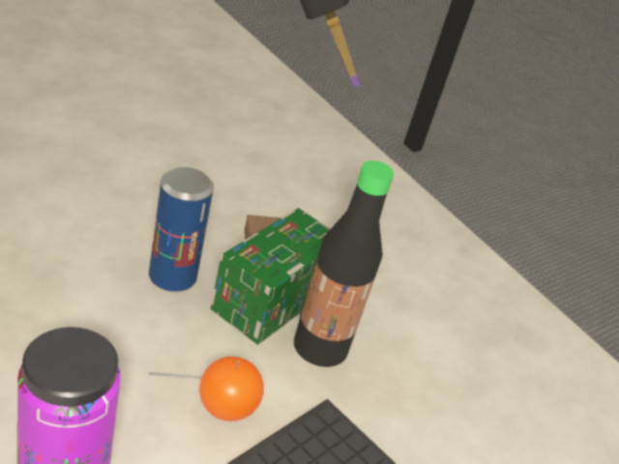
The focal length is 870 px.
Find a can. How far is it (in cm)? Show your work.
Pixel: (180, 228)
Edge pixels: (155, 225), (205, 233)
Size in the image = √((205 − 155)² + (233 − 225)²) = 51 px
True size ≈ 5.1 cm
Depth = focal length × true size ÷ size in the image = 870 × 5.1 ÷ 51 = 87.0 cm
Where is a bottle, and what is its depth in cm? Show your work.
Pixel: (344, 273)
Edge pixels: (318, 253), (375, 273)
Size in the image = √((375 − 318)² + (273 − 253)²) = 60 px
True size ≈ 5.7 cm
Depth = focal length × true size ÷ size in the image = 870 × 5.7 ÷ 60 = 82.7 cm
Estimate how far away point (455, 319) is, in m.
0.998
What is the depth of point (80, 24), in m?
1.339
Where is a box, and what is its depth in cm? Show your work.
Pixel: (268, 275)
Edge pixels: (230, 324), (312, 216)
Size in the image = √((312 − 230)² + (324 − 216)²) = 136 px
True size ≈ 14.8 cm
Depth = focal length × true size ÷ size in the image = 870 × 14.8 ÷ 136 = 94.7 cm
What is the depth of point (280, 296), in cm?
87.6
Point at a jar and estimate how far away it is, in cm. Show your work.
Pixel: (67, 398)
Edge pixels: (17, 394), (118, 396)
Size in the image = √((118 − 17)² + (396 − 394)²) = 101 px
True size ≈ 7.2 cm
Depth = focal length × true size ÷ size in the image = 870 × 7.2 ÷ 101 = 62.0 cm
